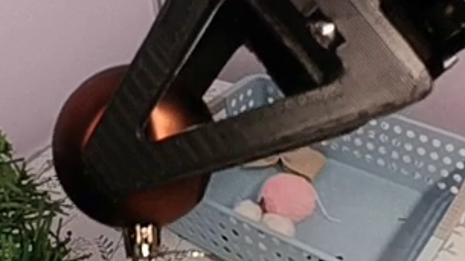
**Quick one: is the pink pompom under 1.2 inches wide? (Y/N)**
N

